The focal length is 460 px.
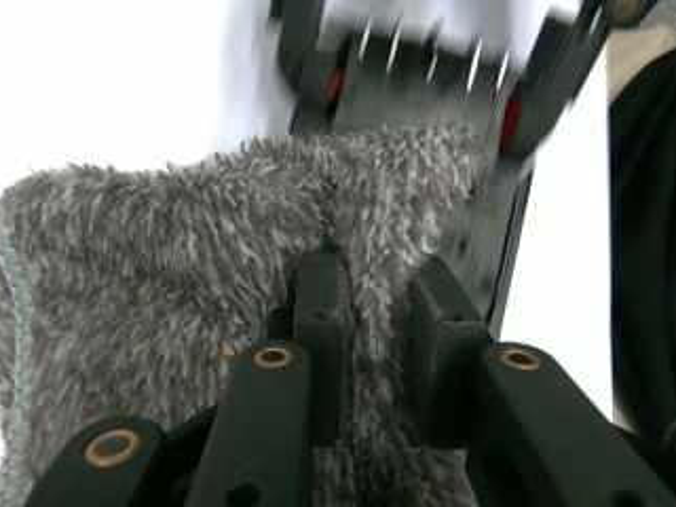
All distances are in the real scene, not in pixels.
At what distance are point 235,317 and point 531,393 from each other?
5.8 cm

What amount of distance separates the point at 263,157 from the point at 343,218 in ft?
0.078

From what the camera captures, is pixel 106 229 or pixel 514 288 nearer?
pixel 106 229

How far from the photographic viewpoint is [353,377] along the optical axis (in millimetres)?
85

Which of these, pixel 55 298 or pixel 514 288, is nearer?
pixel 55 298

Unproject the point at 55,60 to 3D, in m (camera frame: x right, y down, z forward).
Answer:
(-0.095, -0.065, 0.152)

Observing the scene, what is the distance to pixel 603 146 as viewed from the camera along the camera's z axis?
0.170m

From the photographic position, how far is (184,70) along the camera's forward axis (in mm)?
156

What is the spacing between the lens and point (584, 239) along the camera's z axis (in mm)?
163

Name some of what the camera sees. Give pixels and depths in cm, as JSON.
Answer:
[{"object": "fuzzy grey cloth", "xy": [144, 275], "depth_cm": 9.8}]

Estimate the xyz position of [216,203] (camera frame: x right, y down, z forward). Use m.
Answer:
(-0.026, -0.010, 0.096)

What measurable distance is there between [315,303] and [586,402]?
4.2cm

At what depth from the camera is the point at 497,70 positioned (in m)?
0.138

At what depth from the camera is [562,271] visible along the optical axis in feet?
0.528

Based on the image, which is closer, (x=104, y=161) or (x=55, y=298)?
(x=55, y=298)

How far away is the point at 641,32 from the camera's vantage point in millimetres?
309

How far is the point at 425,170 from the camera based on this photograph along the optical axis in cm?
9.5

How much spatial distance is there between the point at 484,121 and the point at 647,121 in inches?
7.70
